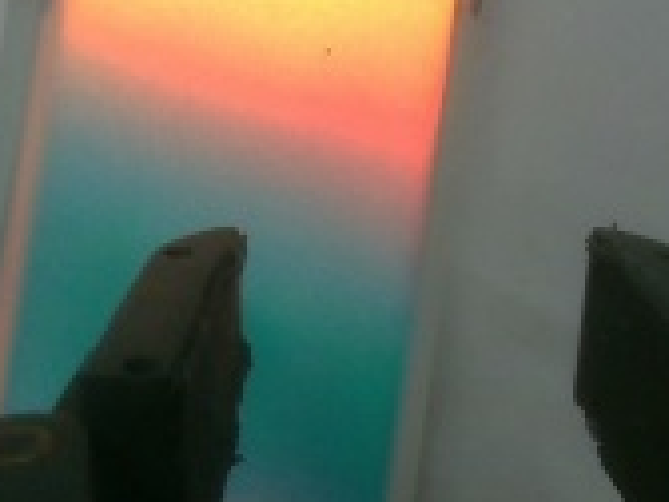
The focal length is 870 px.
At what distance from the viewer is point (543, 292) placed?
5.97 inches

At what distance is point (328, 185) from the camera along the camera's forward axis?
15.5 centimetres

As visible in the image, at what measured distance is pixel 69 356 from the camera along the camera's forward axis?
0.16m

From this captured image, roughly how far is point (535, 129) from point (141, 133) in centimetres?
7.0

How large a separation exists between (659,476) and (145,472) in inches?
1.89

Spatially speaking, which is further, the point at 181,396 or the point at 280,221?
the point at 280,221

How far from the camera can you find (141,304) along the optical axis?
0.09 meters

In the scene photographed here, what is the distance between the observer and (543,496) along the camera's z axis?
0.498 ft

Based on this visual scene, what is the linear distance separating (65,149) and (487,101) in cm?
7.7

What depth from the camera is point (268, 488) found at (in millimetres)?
156

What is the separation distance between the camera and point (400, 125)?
15.4cm

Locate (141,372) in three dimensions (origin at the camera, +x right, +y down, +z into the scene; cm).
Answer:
(-1.6, 1.0, 7.4)

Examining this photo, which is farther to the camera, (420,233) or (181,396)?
(420,233)

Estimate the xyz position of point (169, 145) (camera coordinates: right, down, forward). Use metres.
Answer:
(-0.030, -0.019, 0.156)

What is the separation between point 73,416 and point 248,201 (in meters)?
0.09

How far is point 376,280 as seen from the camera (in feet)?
0.51

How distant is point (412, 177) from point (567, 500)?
6.3cm

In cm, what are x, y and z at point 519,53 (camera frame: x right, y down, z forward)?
(3.3, -3.5, 15.2)

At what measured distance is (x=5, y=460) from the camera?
0.07m

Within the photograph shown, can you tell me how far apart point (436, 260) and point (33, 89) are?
3.13 inches

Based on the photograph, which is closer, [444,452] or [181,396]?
[181,396]
